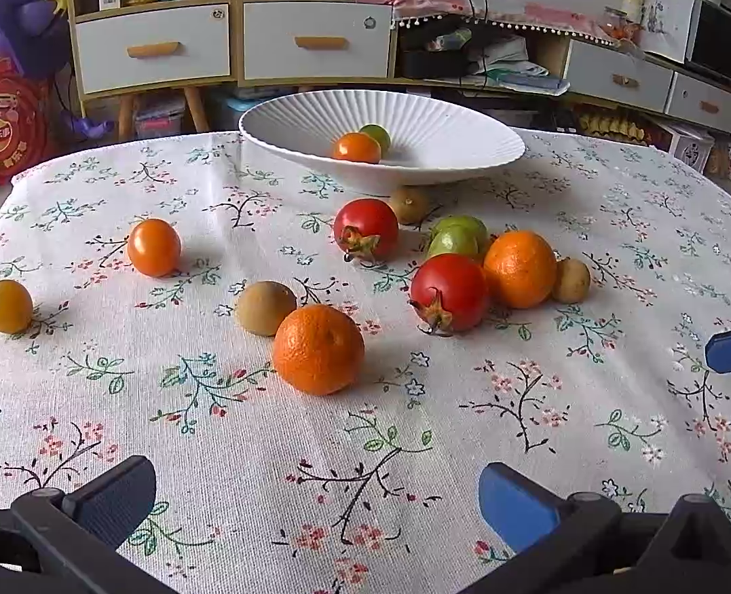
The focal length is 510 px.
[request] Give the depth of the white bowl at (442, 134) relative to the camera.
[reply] 39cm or so.
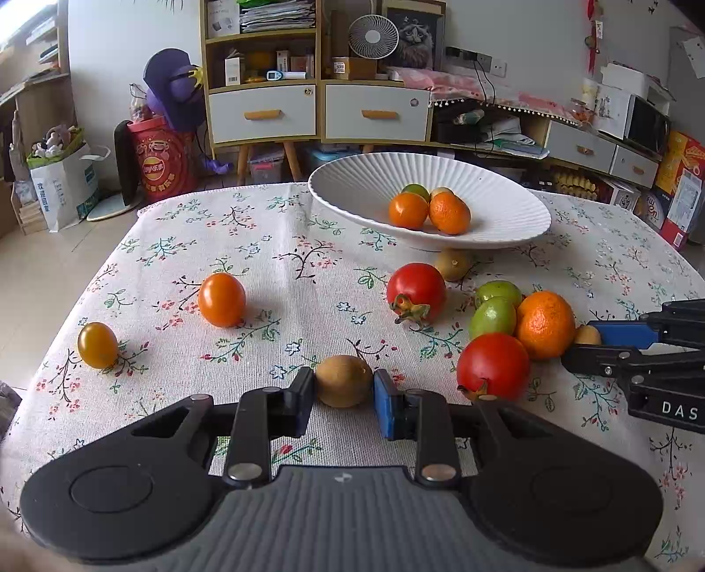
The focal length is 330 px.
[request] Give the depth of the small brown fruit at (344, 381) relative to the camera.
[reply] 13cm or so.
